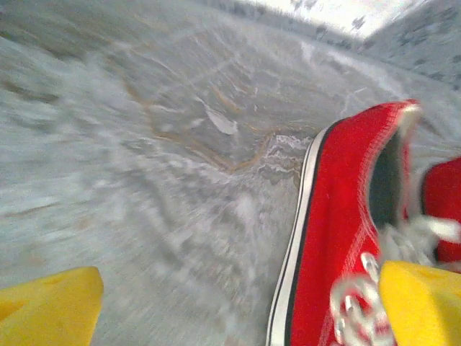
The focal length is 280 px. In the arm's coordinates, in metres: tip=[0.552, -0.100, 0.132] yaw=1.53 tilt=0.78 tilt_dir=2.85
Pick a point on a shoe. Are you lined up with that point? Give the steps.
Shoe: at (436, 189)
Going straight down, the gripper lands at: (199, 270)
Gap right in the image ≈ 0.173 m
Gap up in the image ≈ 0.059 m
Image right, in the arm's axes = (cos(yaw), sin(yaw)) = (cos(1.53), sin(1.53)) = (0.041, 0.999)
Image up, in the arm's axes = (-sin(yaw), cos(yaw)) = (-0.999, 0.041)
Move = gap right × image right + gap up × image up = 0.173 × (0.041, 0.999) + 0.059 × (-0.999, 0.041) = (-0.052, 0.175) m
Target = tip + move = (0.552, -0.100) + (-0.052, 0.175) = (0.500, 0.075) m
Length of the move = √((-0.052)² + 0.175²) = 0.183 m
Lined up (within 0.02 m)? 0.183 ≥ 0.02, so no
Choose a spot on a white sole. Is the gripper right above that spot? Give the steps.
White sole: at (285, 279)
Going straight down, the gripper lands at: (199, 270)
Gap right in the image ≈ 0.057 m
Gap up in the image ≈ -0.005 m
Image right, in the arm's axes = (cos(yaw), sin(yaw)) = (cos(1.53), sin(1.53)) = (0.041, 0.999)
Image up, in the arm's axes = (-sin(yaw), cos(yaw)) = (-0.999, 0.041)
Move = gap right × image right + gap up × image up = 0.057 × (0.041, 0.999) + (-0.005) × (-0.999, 0.041) = (0.007, 0.057) m
Target = tip + move = (0.552, -0.100) + (0.007, 0.057) = (0.559, -0.043) m
Length of the move = √(0.007² + 0.057²) = 0.057 m
Lined up (within 0.02 m)? 0.057 ≥ 0.02, so no
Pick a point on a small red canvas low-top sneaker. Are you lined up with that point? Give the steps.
Small red canvas low-top sneaker: at (354, 179)
Going straight down, the gripper lands at: (199, 270)
Gap right in the image ≈ 0.089 m
Gap up in the image ≈ 0.056 m
Image right, in the arm's axes = (cos(yaw), sin(yaw)) = (cos(1.53), sin(1.53)) = (0.041, 0.999)
Image up, in the arm's axes = (-sin(yaw), cos(yaw)) = (-0.999, 0.041)
Move = gap right × image right + gap up × image up = 0.089 × (0.041, 0.999) + 0.056 × (-0.999, 0.041) = (-0.052, 0.091) m
Target = tip + move = (0.552, -0.100) + (-0.052, 0.091) = (0.500, -0.009) m
Length of the move = √((-0.052)² + 0.091²) = 0.105 m
Lined up (within 0.02 m)? 0.105 ≥ 0.02, so no
